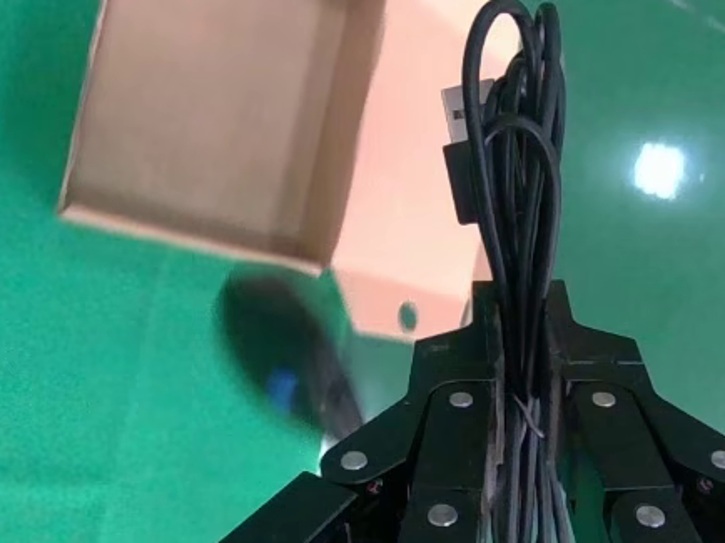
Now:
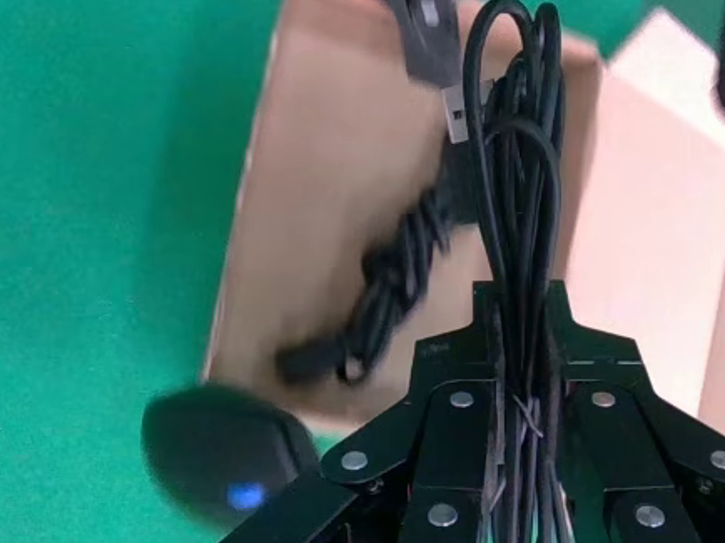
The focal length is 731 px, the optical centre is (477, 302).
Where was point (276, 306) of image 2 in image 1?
[124, 151]
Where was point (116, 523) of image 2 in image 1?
out of view
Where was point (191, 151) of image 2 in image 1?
[48, 18]
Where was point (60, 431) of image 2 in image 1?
out of view
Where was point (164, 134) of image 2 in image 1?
[24, 2]
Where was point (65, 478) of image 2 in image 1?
out of view
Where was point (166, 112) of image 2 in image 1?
out of view
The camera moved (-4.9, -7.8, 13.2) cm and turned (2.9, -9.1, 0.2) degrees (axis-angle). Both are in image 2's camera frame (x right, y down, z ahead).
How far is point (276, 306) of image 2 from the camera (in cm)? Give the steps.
Match in image 1: (124, 151)
Lens distortion: small
Corrected for the turn = (124, 151) rotated by (-2.9, 9.1, -0.2) degrees = (260, 198)
Disparity in y = 198 − 306 = -108 px
Pixels from centre = 198 − 302 = -104 px
Depth = (focal length × move down − pixels from centre × move ahead) ÷ disparity = (731 × (-7.8) − (-104) × 13.2) ÷ (-108) = (-5701.8 − (-1372.8)) ÷ (-108) = -4329 ÷ (-108) = 40.1 cm
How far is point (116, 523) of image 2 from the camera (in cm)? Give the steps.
Match in image 1: out of view, so can't triangulate
Estimated depth ≈ 37.1 cm
